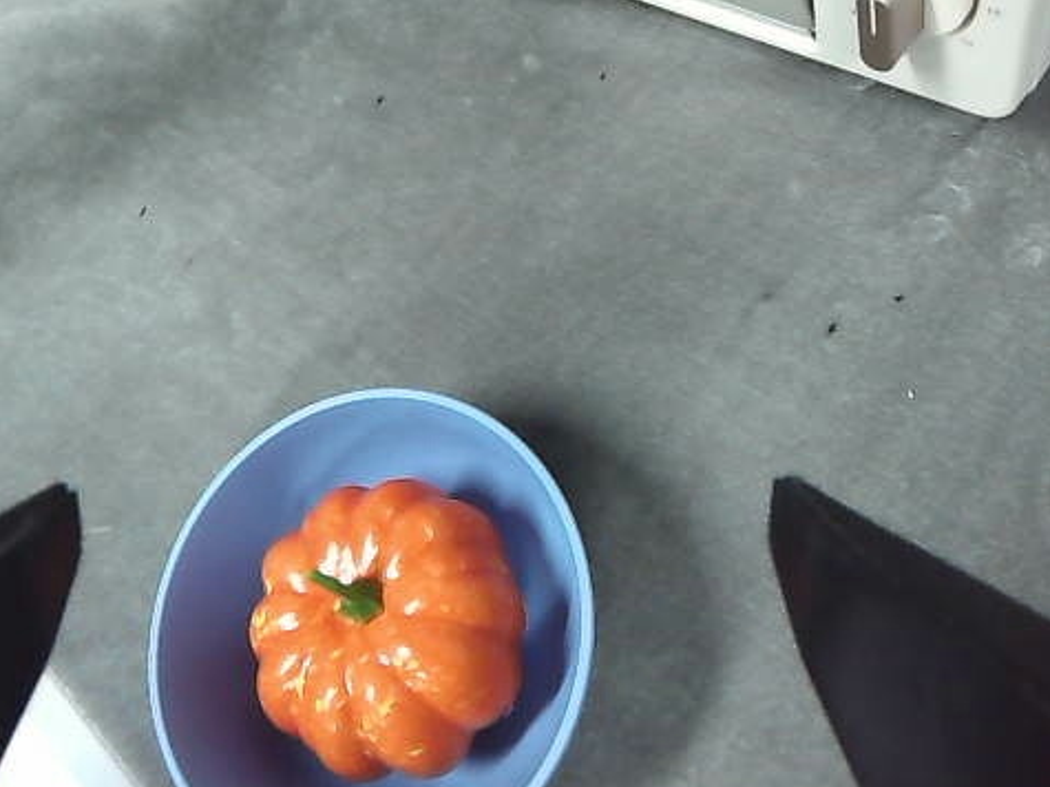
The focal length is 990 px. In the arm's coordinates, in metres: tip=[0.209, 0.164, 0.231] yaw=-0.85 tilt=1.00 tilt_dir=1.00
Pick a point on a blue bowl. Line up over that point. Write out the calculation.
Blue bowl: at (208, 631)
Where the gripper would land: (708, 746)
Error right in the picture ~ -0.141 m
Error up in the picture ~ 0.033 m
Picture right, in the arm's axes = (cos(yaw), sin(yaw)) = (cos(-0.85), sin(-0.85)) = (0.660, -0.751)
Picture up, in the arm's axes = (-sin(yaw), cos(yaw)) = (0.751, 0.660)
Move = error right * picture right + error up * picture up = -0.141 * (0.660, -0.751) + 0.033 * (0.751, 0.660) = (-0.068, 0.128) m
Target = tip + move = (0.209, 0.164) + (-0.068, 0.128) = (0.141, 0.292) m
Distance to move = sqrt((-0.068)**2 + 0.128**2) = 0.145 m
Lined up before moving (within 0.02 m)? 0.145 >= 0.02, so no
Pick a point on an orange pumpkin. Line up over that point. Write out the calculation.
Orange pumpkin: at (385, 626)
Where the gripper would land: (708, 746)
Error right in the picture ~ -0.072 m
Error up in the picture ~ 0.025 m
Picture right, in the arm's axes = (cos(yaw), sin(yaw)) = (cos(-0.85), sin(-0.85)) = (0.660, -0.751)
Picture up, in the arm's axes = (-sin(yaw), cos(yaw)) = (0.751, 0.660)
Move = error right * picture right + error up * picture up = -0.072 * (0.660, -0.751) + 0.025 * (0.751, 0.660) = (-0.029, 0.071) m
Target = tip + move = (0.209, 0.164) + (-0.029, 0.071) = (0.180, 0.235) m
Distance to move = sqrt((-0.029)**2 + 0.071**2) = 0.077 m
Lined up before moving (within 0.02 m)? 0.077 >= 0.02, so no
